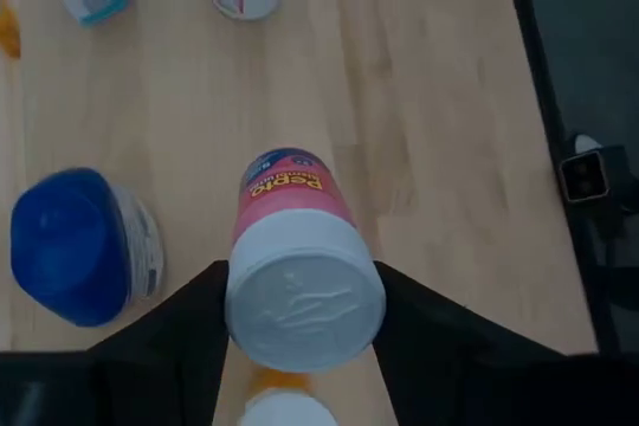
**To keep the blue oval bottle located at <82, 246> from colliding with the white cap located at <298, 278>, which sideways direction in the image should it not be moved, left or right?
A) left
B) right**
B)

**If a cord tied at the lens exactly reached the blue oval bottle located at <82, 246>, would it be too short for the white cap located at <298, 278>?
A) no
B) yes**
A)

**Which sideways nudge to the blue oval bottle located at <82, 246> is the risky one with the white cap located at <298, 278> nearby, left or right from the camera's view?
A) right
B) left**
A)

